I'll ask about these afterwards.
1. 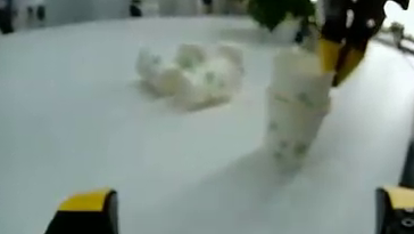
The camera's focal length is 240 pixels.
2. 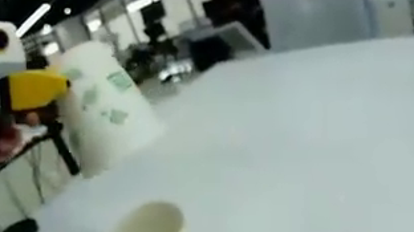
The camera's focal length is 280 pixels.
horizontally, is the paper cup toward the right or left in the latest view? Left
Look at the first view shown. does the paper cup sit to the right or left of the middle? Right
